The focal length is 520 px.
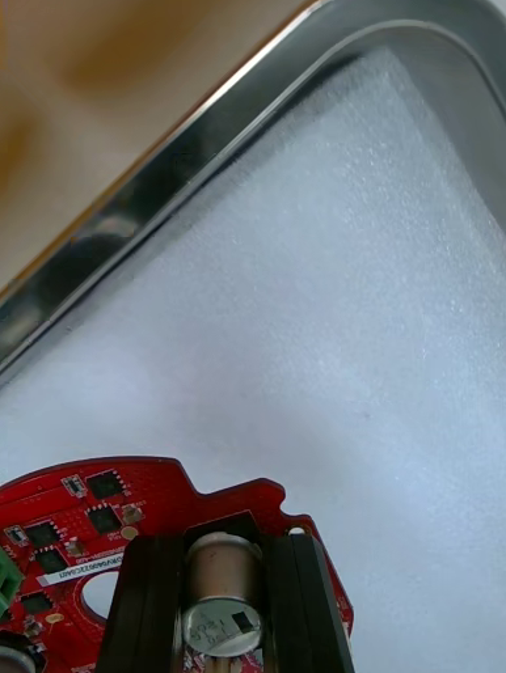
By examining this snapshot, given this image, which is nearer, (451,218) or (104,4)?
(104,4)

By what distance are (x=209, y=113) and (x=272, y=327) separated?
0.076m

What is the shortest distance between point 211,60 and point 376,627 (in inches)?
9.81

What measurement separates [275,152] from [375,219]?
0.038 meters

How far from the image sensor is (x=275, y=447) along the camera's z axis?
19.2cm

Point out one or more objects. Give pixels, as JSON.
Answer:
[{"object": "board", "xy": [67, 515]}]

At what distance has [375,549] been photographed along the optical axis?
0.226 metres

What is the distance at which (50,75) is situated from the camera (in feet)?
0.421

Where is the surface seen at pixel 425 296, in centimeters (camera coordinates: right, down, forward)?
(5.8, -1.4, 17.6)

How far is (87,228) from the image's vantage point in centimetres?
11.8

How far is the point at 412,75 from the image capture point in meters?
0.138

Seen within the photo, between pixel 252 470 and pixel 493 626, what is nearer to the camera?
pixel 252 470

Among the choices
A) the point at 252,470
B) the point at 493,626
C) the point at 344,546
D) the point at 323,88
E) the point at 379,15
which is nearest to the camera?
the point at 379,15

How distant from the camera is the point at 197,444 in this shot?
18.4cm

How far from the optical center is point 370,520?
217 millimetres

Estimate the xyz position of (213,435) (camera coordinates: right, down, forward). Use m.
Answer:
(-0.014, 0.035, 0.183)

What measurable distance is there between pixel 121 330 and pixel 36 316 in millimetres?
37

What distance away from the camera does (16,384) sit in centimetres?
16.1
